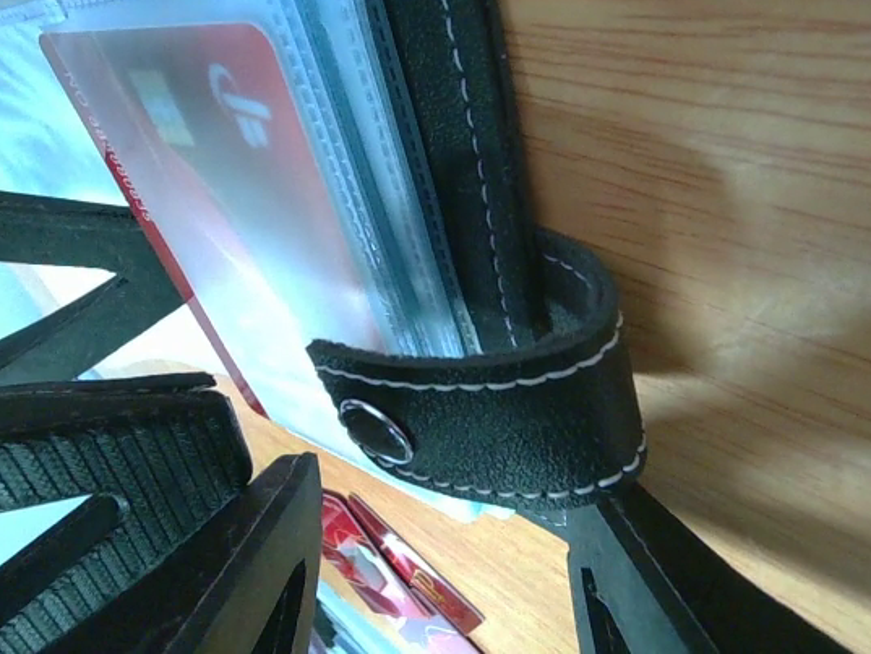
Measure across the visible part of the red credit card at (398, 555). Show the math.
Physical size ≈ 5.1 cm
Endpoints: (350, 510), (474, 627)
Apparent size = √((474 - 350)² + (627 - 510)²) = 170 px
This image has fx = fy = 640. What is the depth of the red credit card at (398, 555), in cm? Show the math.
Distance = focal length · physical size / apparent size = 640 · 5.1 / 170 = 19.2 cm
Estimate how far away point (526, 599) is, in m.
0.146
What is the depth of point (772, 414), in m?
0.065
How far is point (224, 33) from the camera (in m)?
0.071
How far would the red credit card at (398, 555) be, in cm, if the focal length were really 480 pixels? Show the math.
Distance = focal length · physical size / apparent size = 480 · 5.1 / 170 = 14.4 cm
